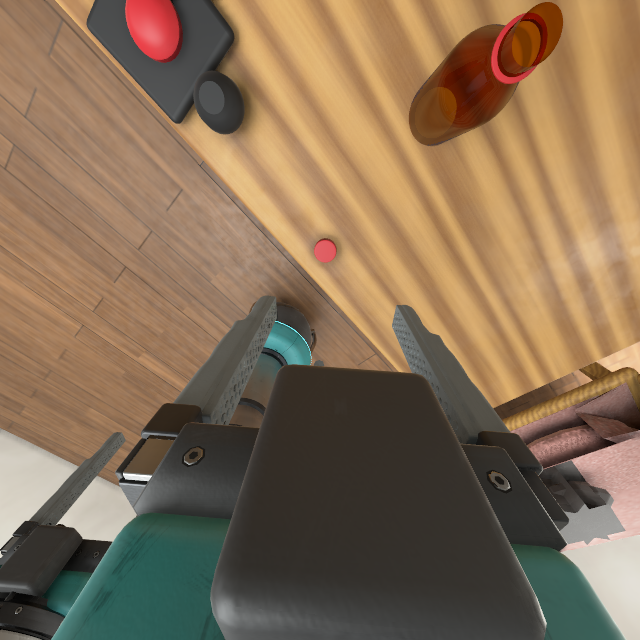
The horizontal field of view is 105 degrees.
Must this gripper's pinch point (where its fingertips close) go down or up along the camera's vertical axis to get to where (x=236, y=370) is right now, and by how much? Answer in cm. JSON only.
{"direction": "down", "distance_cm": 2.6}

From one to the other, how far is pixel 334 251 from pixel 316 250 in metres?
0.027

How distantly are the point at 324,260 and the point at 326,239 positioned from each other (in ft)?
0.100

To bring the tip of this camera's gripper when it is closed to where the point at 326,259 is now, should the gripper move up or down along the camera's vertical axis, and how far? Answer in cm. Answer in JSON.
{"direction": "up", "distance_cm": 8.6}

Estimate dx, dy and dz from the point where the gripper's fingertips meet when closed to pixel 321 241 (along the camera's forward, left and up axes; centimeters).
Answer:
(19.1, 0.8, 11.0)

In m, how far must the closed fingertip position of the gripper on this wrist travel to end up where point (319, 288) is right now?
1.079

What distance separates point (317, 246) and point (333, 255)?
27 mm

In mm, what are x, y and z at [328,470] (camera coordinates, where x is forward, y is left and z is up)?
(32, -1, -19)

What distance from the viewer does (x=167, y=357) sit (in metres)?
1.493

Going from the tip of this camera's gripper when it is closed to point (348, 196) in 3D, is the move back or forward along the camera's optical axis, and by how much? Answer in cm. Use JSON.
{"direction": "forward", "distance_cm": 17.6}

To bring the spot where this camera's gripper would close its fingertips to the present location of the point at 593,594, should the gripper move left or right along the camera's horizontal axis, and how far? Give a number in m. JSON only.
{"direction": "right", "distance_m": 0.032}

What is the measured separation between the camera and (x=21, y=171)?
105.3 centimetres

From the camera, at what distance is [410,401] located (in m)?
0.043

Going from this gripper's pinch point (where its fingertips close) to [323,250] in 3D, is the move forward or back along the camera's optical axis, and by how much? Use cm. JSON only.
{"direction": "forward", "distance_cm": 19.7}

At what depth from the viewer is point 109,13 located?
10.26 inches

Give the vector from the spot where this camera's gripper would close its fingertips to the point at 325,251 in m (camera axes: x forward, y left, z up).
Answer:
(0.197, 0.002, 0.097)

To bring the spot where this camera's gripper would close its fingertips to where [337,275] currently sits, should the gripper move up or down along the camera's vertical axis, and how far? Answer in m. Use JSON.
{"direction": "up", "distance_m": 0.067}

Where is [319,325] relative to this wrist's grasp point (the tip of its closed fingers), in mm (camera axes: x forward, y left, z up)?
(1168, 13, -36)

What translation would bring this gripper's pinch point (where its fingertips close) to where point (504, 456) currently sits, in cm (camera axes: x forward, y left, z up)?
(-11.0, -3.4, -3.9)

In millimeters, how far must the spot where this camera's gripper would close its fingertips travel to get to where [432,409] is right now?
129
